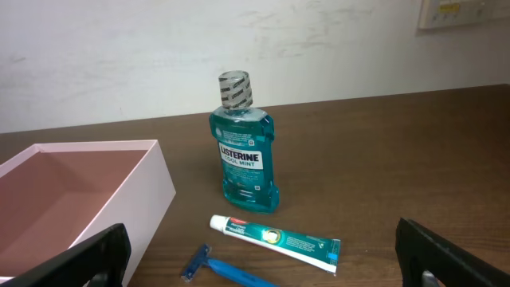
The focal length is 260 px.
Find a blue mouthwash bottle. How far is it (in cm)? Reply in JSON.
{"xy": [241, 123], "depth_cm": 26.2}
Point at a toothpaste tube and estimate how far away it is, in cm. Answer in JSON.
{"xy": [315, 250], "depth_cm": 26.1}
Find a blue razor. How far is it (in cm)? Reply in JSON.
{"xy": [225, 270], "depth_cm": 25.8}
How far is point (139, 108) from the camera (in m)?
0.639
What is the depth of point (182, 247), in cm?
29.9
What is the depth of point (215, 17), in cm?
52.6
